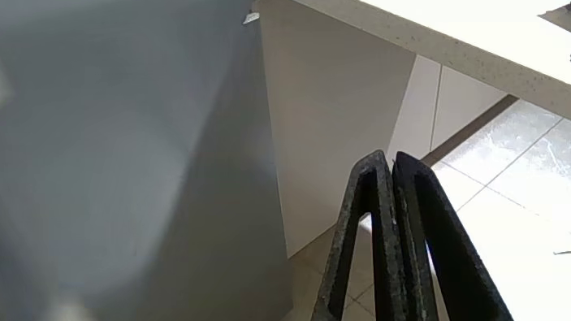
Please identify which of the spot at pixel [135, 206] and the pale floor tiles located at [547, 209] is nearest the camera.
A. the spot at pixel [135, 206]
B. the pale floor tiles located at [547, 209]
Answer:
A.
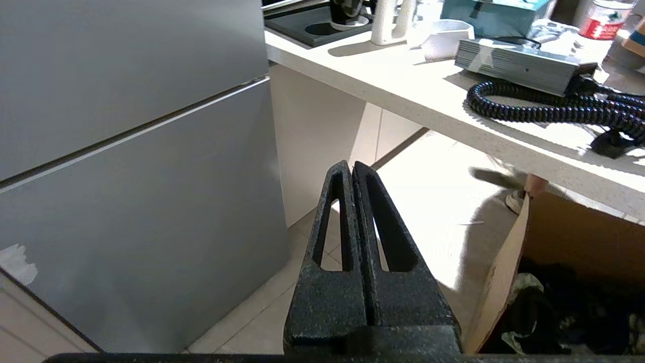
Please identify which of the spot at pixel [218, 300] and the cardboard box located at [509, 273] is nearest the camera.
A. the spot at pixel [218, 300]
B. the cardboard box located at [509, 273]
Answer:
B.
